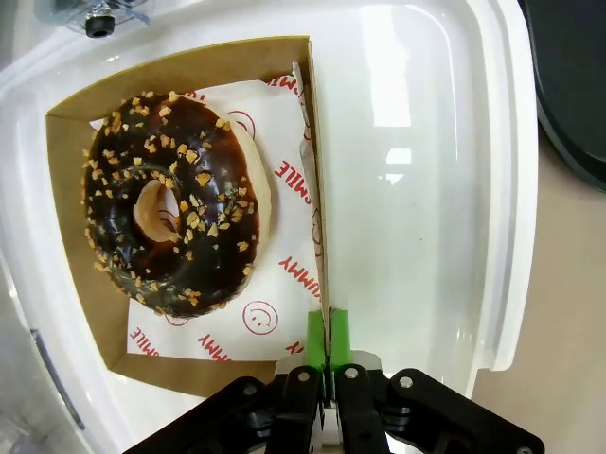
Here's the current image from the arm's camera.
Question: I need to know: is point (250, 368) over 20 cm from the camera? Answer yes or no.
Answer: no

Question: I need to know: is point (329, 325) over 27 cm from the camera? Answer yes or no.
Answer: no

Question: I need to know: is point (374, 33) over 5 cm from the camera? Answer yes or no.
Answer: yes

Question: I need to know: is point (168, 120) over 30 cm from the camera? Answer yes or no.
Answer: no

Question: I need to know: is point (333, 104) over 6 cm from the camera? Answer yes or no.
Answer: yes

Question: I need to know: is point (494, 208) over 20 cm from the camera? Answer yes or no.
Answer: no

